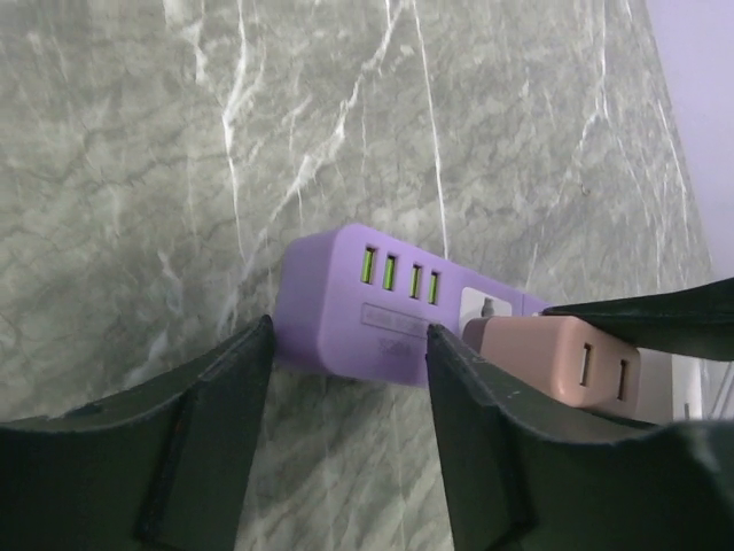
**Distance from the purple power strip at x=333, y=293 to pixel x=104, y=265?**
around 6.5 centimetres

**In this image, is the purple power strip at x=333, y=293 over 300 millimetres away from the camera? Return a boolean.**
false

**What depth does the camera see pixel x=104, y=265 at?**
around 12.6 centimetres

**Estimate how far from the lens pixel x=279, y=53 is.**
around 16.9 centimetres

